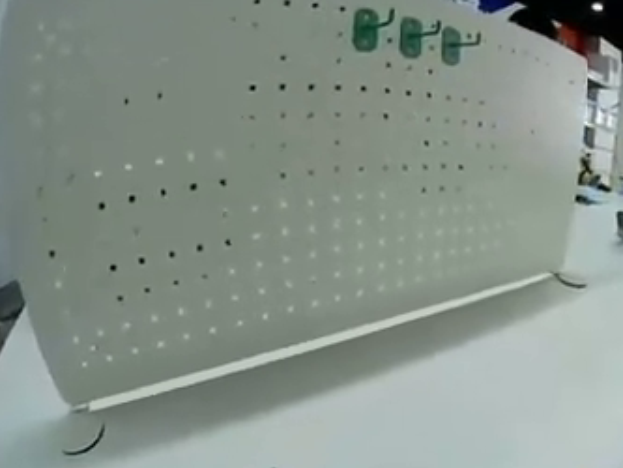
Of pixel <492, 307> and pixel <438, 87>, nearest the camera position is pixel <438, 87>.
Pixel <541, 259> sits 21.0 inches from the camera.
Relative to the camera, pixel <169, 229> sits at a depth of 12.4 inches.
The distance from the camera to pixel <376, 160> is 14.8 inches.
